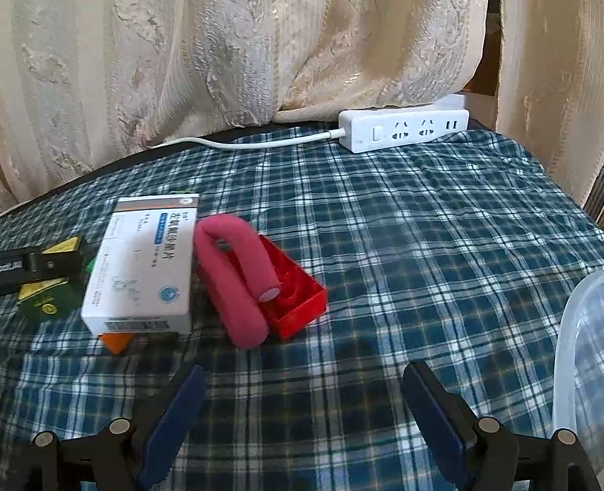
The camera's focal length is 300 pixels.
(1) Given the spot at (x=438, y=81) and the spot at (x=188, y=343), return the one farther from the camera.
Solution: The spot at (x=438, y=81) is more distant.
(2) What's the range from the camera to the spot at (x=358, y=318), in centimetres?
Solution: The depth is 16.2 centimeters.
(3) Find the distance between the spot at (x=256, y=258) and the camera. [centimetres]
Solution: I'd say 15.0 centimeters.
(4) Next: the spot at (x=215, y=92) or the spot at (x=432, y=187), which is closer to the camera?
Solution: The spot at (x=432, y=187), I think.
